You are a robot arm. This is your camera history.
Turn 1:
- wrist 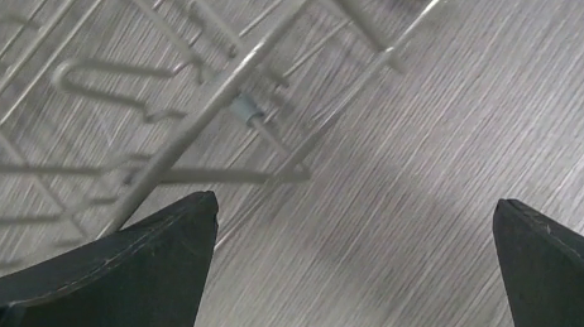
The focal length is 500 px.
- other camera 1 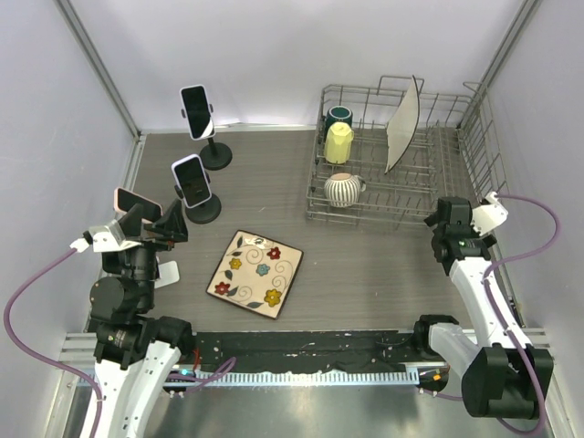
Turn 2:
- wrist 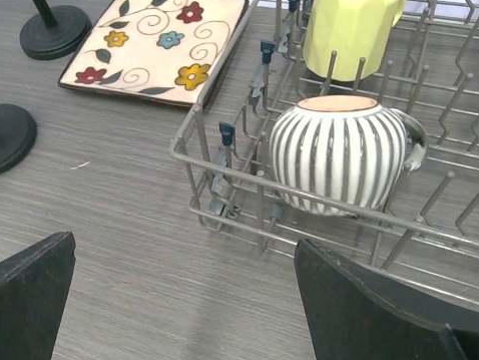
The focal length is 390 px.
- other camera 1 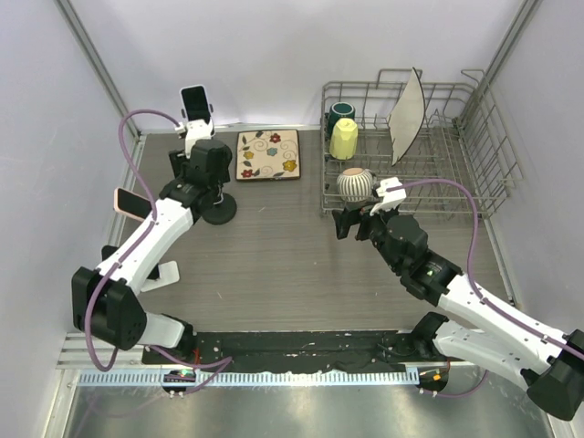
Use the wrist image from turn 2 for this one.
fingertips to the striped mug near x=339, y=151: 0.166 meters
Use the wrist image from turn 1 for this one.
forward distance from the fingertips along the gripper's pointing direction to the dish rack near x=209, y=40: 0.152 meters
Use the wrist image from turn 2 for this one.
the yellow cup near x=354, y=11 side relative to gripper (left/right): Right
